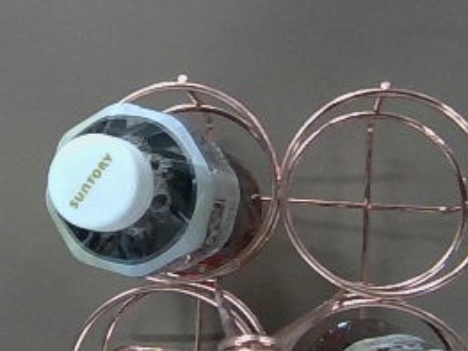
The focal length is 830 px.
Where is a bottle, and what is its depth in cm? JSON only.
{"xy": [146, 200], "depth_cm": 27.2}
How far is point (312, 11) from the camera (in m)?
0.478
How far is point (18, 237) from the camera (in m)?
0.478
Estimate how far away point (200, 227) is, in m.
0.307
